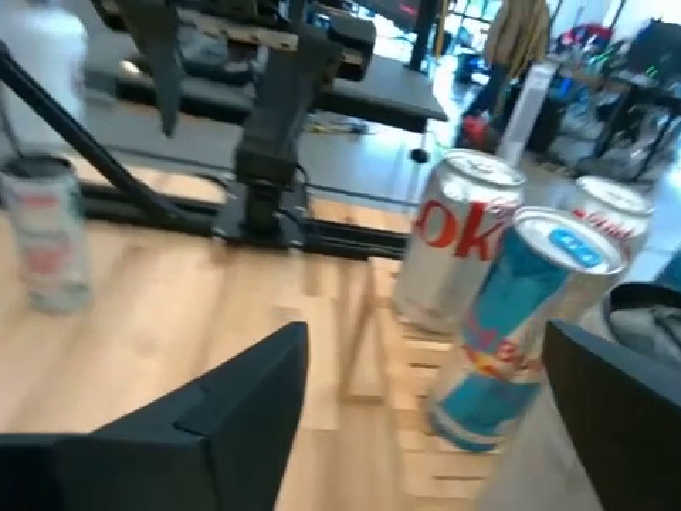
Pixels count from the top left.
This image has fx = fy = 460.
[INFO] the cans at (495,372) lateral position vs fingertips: 42 mm to the right.
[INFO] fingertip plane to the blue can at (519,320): 90 mm.
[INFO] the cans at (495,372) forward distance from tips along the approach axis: 97 mm.
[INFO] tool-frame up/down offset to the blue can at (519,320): 44 mm down.
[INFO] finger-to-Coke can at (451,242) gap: 192 mm.
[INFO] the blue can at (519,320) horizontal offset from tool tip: 49 mm to the right.
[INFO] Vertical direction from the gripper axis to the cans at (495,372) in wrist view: Down.
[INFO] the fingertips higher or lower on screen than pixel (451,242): Lower.
